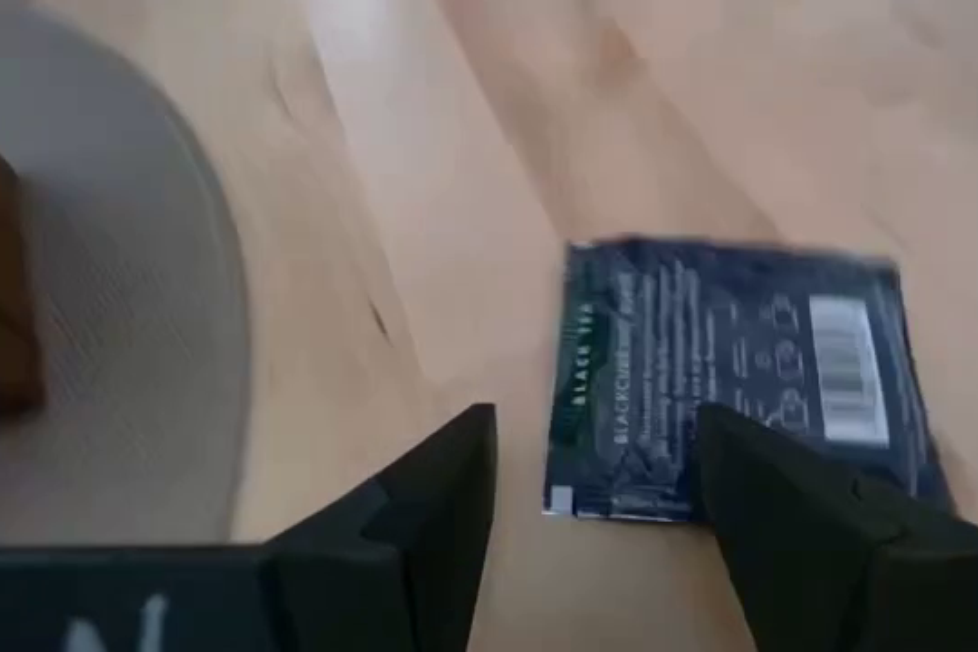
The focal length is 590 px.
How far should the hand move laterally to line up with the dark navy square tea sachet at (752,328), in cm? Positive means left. -3.3
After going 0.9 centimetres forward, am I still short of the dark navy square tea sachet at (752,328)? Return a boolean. True
